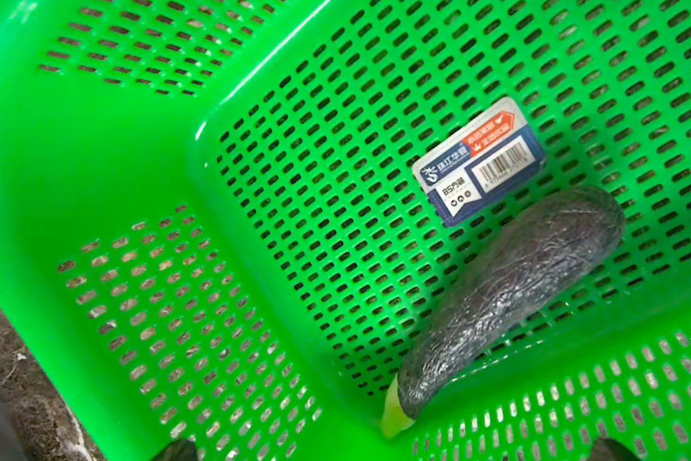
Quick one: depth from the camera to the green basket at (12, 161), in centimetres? About 15.9 centimetres from the camera.
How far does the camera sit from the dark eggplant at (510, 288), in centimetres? Close to 17.5 centimetres.
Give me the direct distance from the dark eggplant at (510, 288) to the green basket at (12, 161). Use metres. Looks like 0.201 metres.
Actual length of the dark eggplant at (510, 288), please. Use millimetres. Roughly 125 millimetres.
